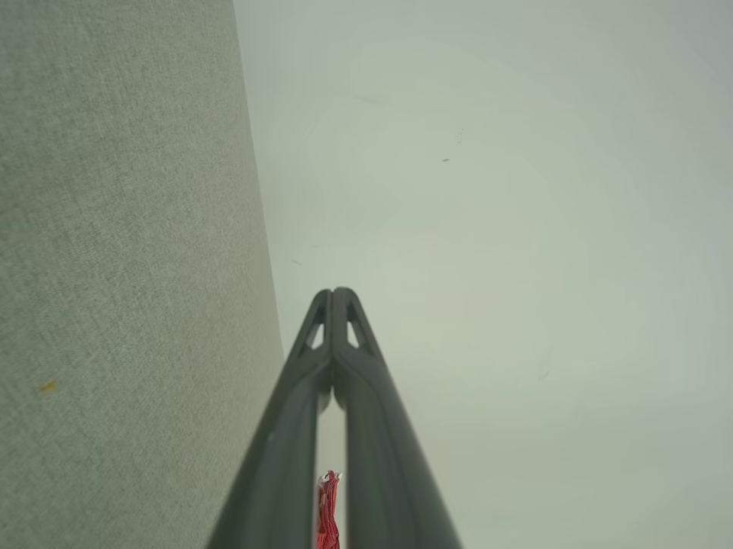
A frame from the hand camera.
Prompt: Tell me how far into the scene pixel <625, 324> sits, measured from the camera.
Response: 22.3 in.

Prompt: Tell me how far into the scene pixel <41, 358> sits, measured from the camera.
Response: 5.4 in.

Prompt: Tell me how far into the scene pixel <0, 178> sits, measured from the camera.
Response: 4.8 in.

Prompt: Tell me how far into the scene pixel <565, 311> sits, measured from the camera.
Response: 21.9 in.

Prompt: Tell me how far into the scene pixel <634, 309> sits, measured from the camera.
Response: 21.9 in.

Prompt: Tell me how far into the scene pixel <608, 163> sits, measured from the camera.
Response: 18.7 in.

